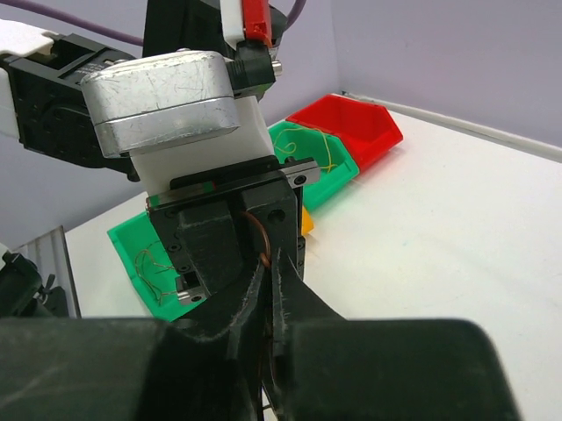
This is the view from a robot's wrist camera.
Q: Of the surface at (324, 373) and the surface at (412, 273), which sits deeper in the scene?
A: The surface at (412, 273)
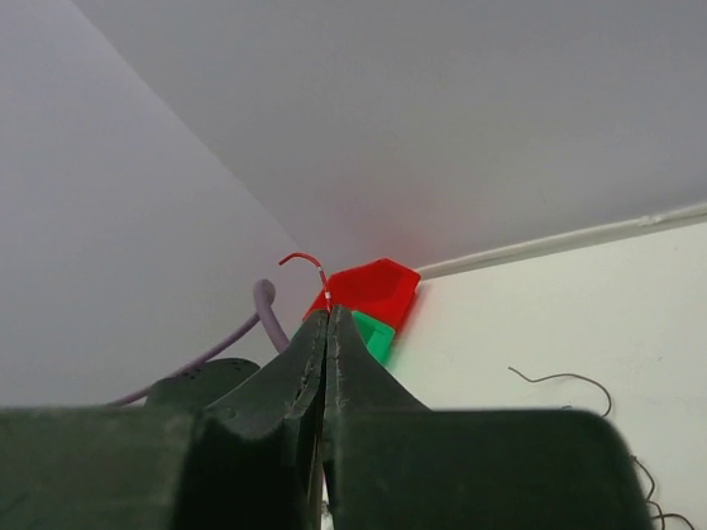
Q: Of the surface at (679, 6) and the surface at (434, 302), which sits deeper in the scene?
A: The surface at (434, 302)
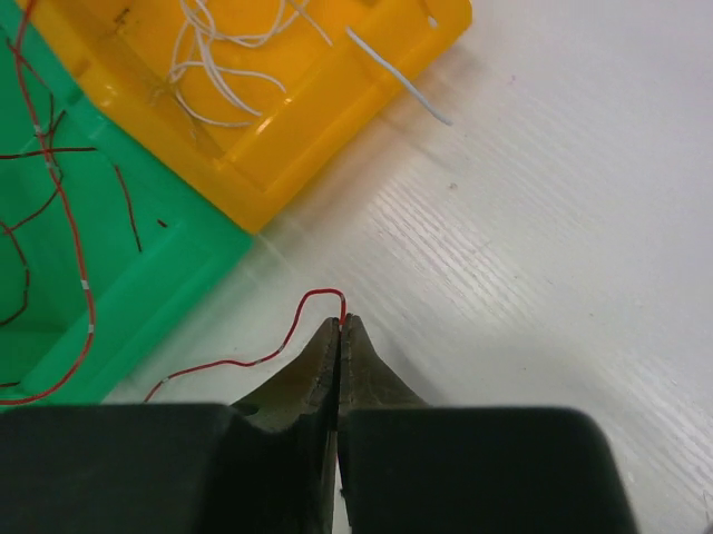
Q: Of the surface at (124, 95) and the surface at (340, 135), which sits deeper in the scene?
A: The surface at (340, 135)
